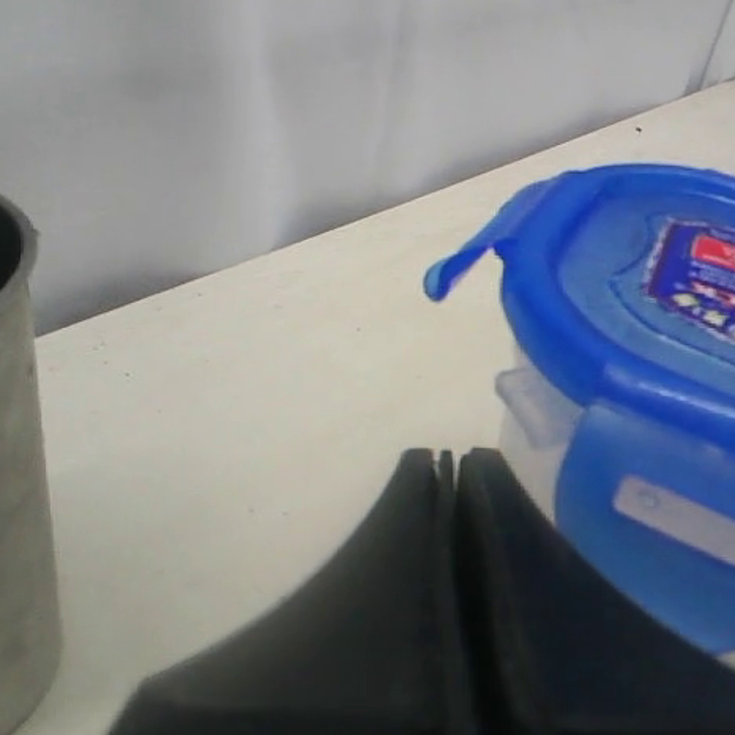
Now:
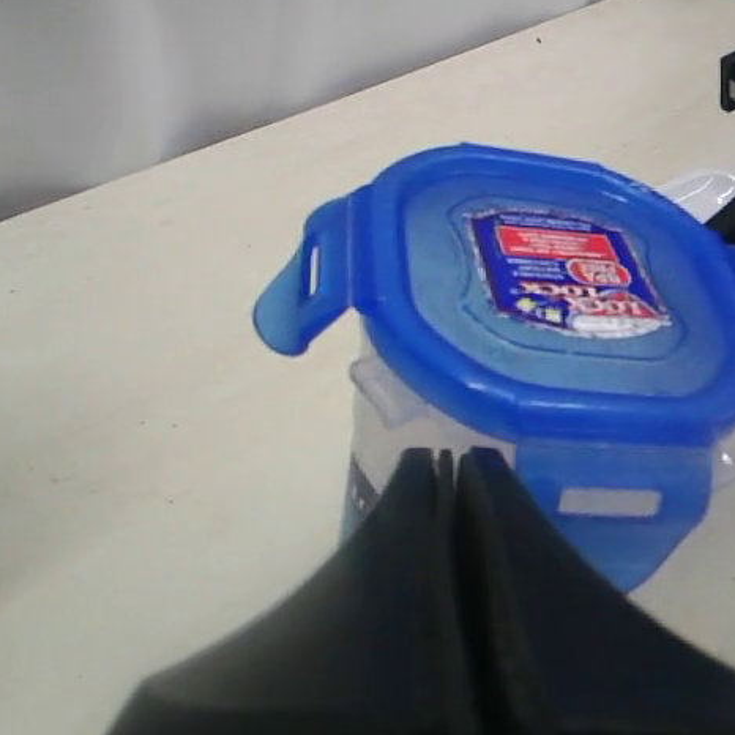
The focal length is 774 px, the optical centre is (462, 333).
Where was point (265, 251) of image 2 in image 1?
[376, 334]
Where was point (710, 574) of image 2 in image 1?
out of view
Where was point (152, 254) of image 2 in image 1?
[263, 338]
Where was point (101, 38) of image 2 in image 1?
[223, 129]
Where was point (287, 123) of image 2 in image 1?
[394, 212]
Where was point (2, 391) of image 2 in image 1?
[112, 476]
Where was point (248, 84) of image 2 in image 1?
[358, 174]
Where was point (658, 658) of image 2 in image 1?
on the gripper
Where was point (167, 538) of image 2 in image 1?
hidden
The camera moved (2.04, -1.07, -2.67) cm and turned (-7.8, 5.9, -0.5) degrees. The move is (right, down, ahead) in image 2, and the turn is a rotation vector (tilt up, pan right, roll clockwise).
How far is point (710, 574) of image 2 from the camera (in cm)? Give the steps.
Same point in image 1: out of view, so can't triangulate
Depth by eye ≈ 32.1 cm
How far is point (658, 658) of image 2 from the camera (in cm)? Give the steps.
Same point in image 1: it moves with the camera, so can't triangulate
Depth by eye ≈ 6.3 cm
